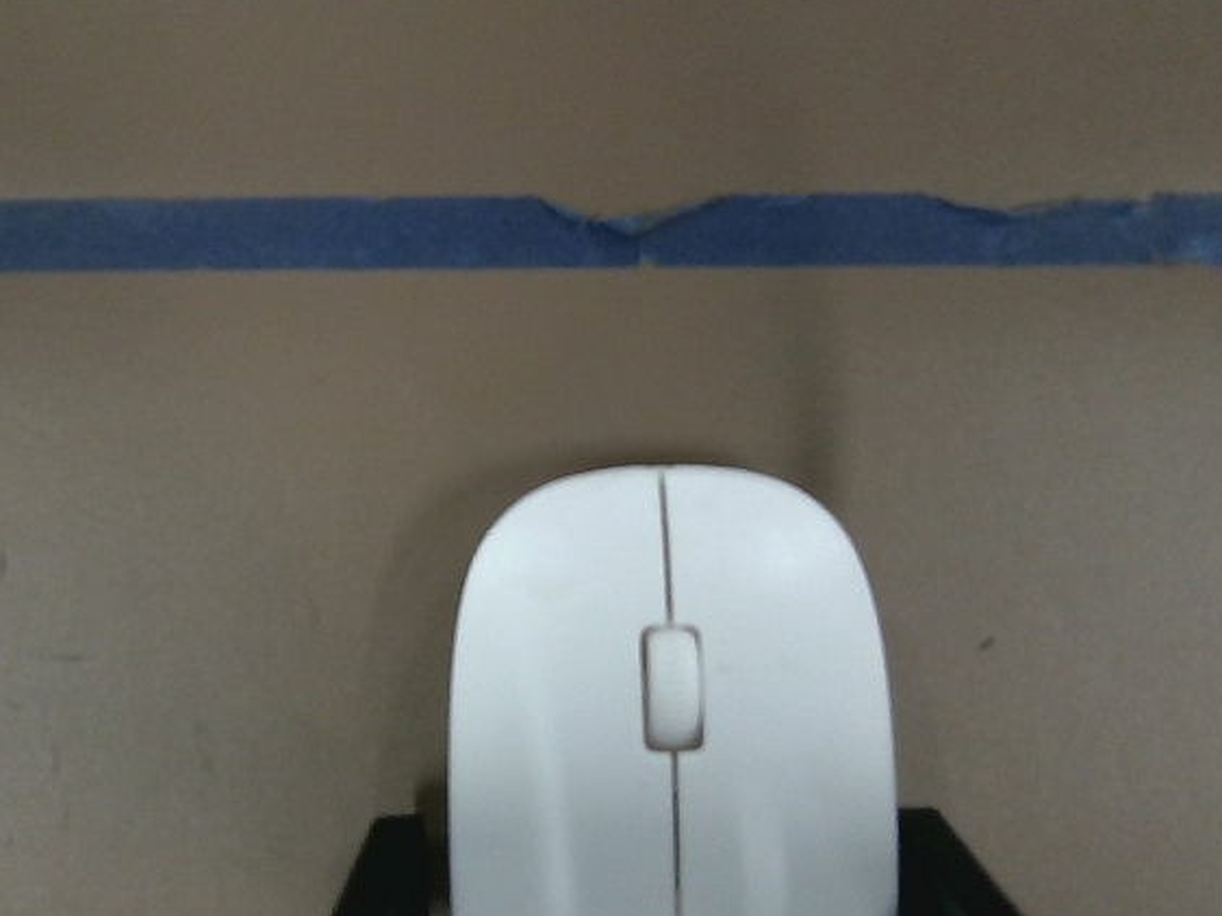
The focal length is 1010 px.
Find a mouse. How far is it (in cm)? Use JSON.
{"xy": [671, 773], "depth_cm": 12.7}
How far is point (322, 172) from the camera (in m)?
0.140
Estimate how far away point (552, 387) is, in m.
0.143
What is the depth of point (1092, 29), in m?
0.138
